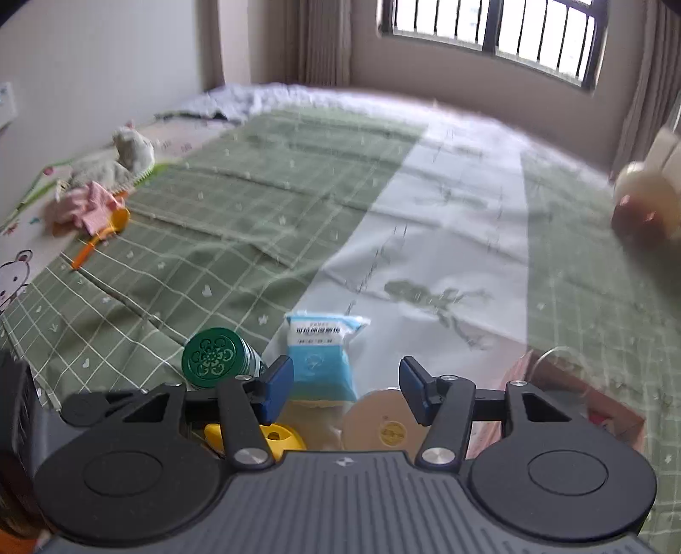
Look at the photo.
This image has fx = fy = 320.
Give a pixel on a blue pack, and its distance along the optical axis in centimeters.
(324, 362), 30.5 centimetres
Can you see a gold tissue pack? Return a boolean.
false
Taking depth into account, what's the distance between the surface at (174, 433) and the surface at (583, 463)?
9.0 centimetres
